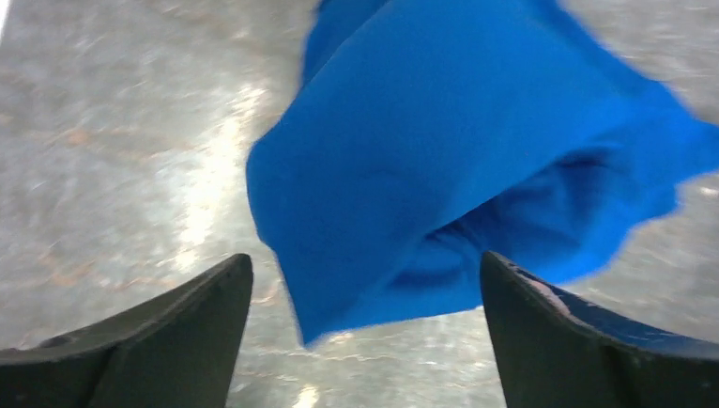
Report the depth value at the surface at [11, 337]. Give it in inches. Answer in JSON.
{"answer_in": 11.5}
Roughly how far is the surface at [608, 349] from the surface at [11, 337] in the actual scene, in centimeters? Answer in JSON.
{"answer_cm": 37.4}
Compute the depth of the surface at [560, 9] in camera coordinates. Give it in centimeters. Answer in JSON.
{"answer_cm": 27.5}
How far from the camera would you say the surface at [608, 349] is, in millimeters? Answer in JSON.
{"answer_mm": 68}
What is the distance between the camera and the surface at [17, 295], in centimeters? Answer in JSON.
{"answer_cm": 28.4}
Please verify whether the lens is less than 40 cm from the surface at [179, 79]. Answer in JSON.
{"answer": true}
